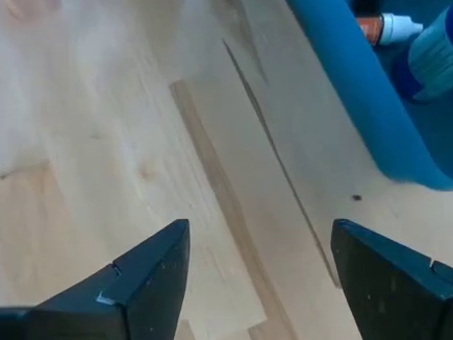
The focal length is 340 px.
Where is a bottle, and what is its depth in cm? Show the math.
Position in the image: (387, 28)
Endpoints: (388, 14), (391, 42)
Apparent size = √((391 - 388)² + (42 - 14)²) = 28 px
Physical size ≈ 1.6 cm
Distance from the camera = focal length × physical size / apparent size = 340 × 1.6 / 28 = 19.4 cm
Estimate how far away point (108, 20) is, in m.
0.22
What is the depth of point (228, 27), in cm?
21.6
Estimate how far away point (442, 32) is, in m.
0.15
